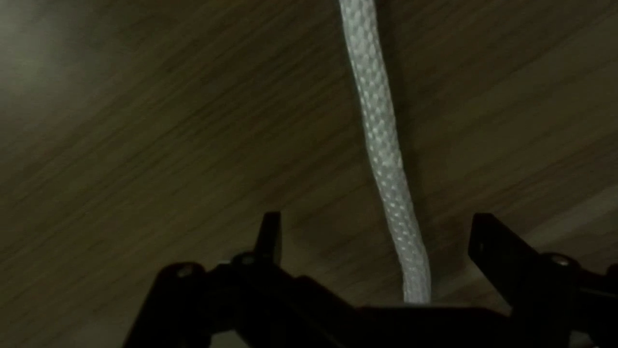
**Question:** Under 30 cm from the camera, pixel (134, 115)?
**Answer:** yes

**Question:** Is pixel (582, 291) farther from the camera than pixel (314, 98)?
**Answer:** no

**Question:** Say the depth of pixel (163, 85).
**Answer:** 15.6 cm

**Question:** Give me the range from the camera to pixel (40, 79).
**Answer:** 15.3 cm

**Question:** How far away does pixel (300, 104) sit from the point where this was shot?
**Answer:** 16.0 cm

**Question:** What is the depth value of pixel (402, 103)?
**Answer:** 16.1 cm

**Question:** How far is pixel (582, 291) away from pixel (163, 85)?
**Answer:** 17.1 cm

